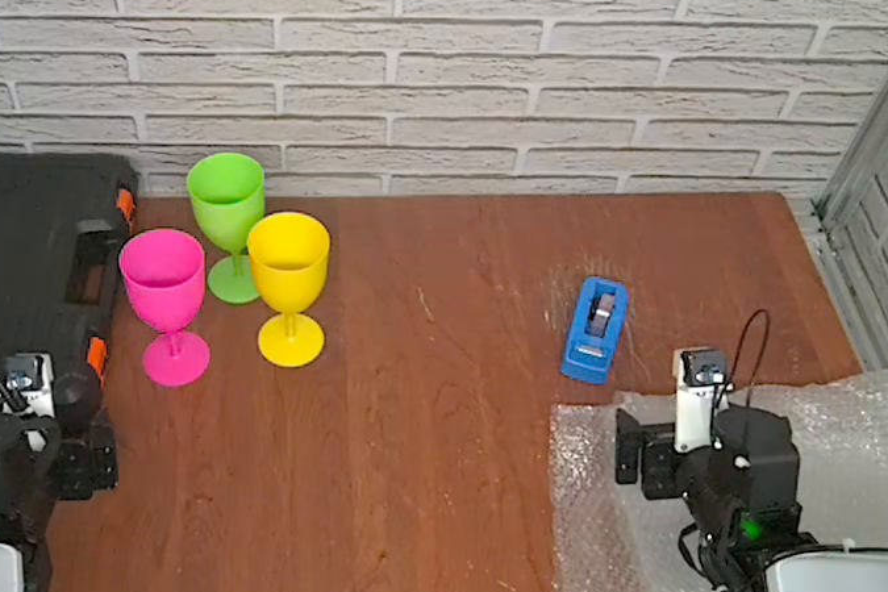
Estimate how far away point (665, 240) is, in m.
1.207
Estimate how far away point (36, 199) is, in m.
1.128
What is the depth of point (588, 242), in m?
1.194
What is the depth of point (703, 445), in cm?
84.9
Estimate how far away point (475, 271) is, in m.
1.163
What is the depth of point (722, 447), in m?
0.745
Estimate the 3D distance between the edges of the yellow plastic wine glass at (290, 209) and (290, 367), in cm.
19.3
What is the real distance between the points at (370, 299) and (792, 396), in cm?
46.9
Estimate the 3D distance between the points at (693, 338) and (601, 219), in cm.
20.1
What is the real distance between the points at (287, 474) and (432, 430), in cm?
16.3
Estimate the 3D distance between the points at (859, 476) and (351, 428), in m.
0.518
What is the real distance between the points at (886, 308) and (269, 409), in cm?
76.8
